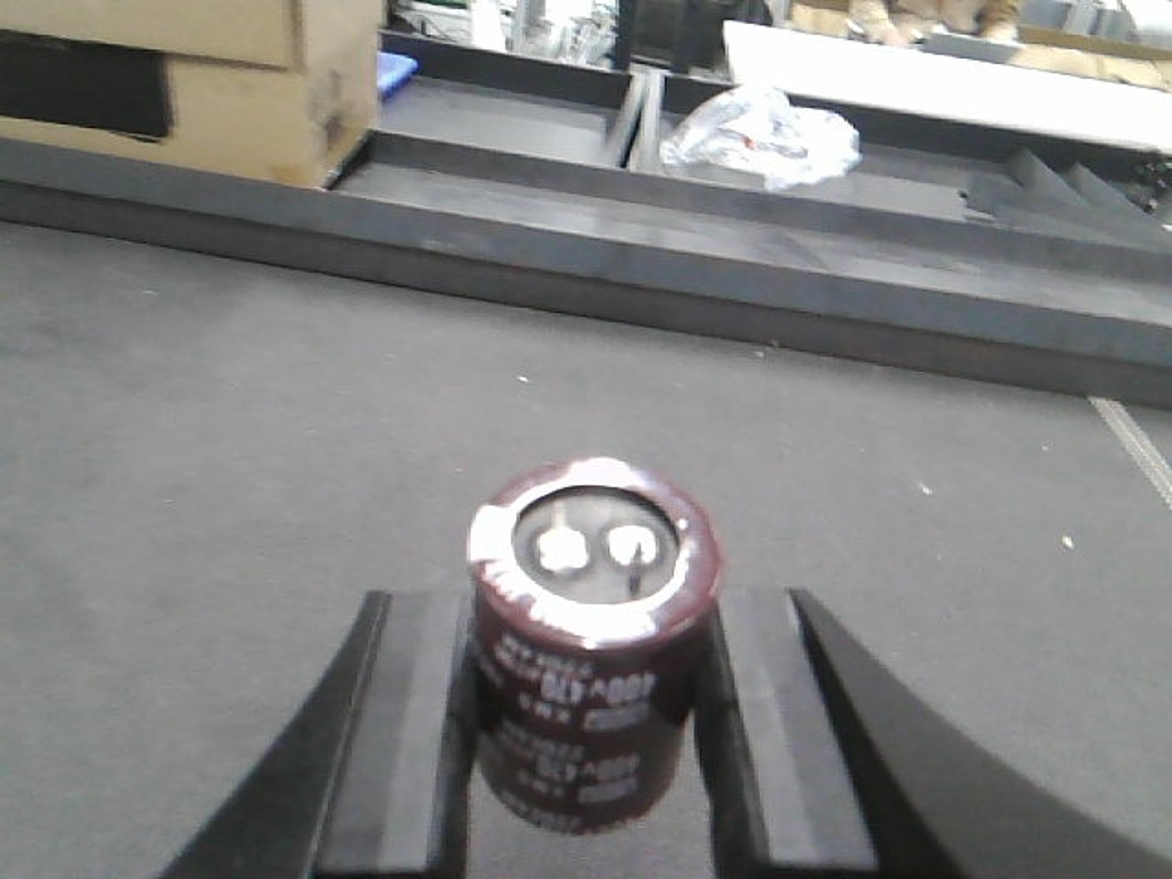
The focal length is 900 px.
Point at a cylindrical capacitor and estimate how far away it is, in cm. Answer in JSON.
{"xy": [590, 607], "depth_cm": 10.8}
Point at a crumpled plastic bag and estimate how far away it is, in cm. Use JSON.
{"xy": [760, 134], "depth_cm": 138.1}
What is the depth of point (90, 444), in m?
0.58
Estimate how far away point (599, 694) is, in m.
0.11
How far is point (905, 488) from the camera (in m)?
0.66
